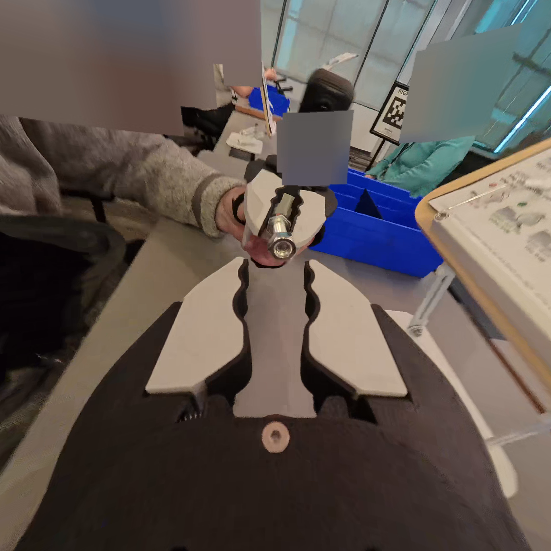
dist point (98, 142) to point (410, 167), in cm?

141.3 centimeters

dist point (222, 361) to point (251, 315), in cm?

23.6 centimeters

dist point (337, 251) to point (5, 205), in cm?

44.4 centimeters

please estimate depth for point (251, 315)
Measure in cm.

30.4 centimeters

